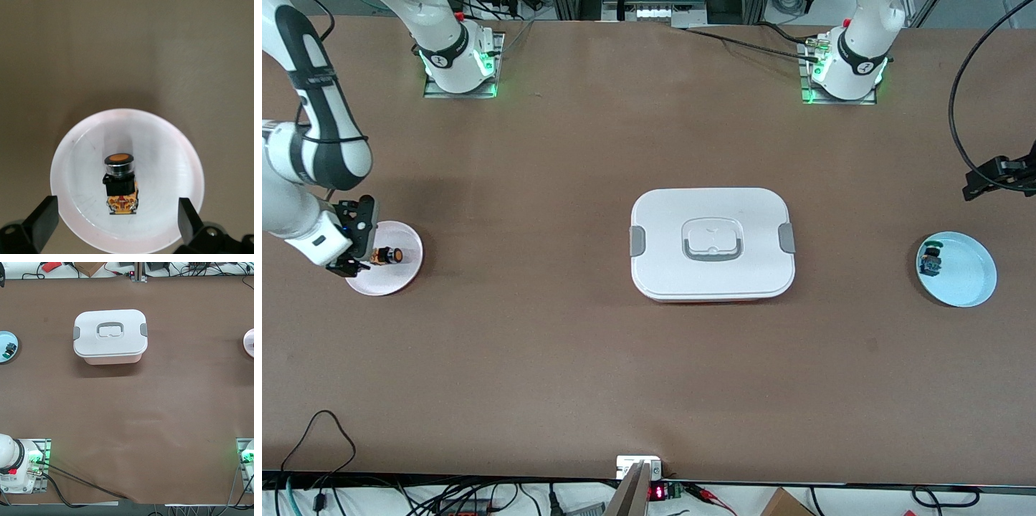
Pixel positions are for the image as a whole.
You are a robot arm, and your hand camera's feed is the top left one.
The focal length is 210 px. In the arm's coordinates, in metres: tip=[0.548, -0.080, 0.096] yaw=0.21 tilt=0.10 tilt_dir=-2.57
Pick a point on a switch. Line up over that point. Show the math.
Switch: at (120, 183)
Spot straight below the gripper: (129, 171)
Error right in the image ≈ -0.011 m
Error up in the image ≈ -0.013 m
Image right, in the arm's axes = (cos(yaw), sin(yaw)) = (cos(0.21), sin(0.21)) = (0.978, 0.208)
Image up, in the arm's axes = (-sin(yaw), cos(yaw)) = (-0.208, 0.978)
Move = error right × image right + error up × image up = -0.011 × (0.978, 0.208) + (-0.013) × (-0.208, 0.978) = (-0.008, -0.015) m
Goal = tip + move = (0.548, -0.080) + (-0.008, -0.015) = (0.540, -0.095) m
Length of the move = √((-0.008)² + (-0.015)²) = 0.017 m
Already lined up (within 0.02 m)? 0.017 < 0.02, so yes
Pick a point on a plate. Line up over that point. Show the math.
Plate: at (175, 153)
Spot straight below the gripper: (129, 171)
Error right in the image ≈ 0.053 m
Error up in the image ≈ 0.015 m
Image right, in the arm's axes = (cos(yaw), sin(yaw)) = (cos(0.21), sin(0.21)) = (0.978, 0.208)
Image up, in the arm's axes = (-sin(yaw), cos(yaw)) = (-0.208, 0.978)
Move = error right × image right + error up × image up = 0.053 × (0.978, 0.208) + 0.015 × (-0.208, 0.978) = (0.049, 0.026) m
Goal = tip + move = (0.548, -0.080) + (0.049, 0.026) = (0.597, -0.054) m
Length of the move = √(0.049² + 0.026²) = 0.055 m
Already lined up (within 0.02 m)? 0.055 ≥ 0.02, so no
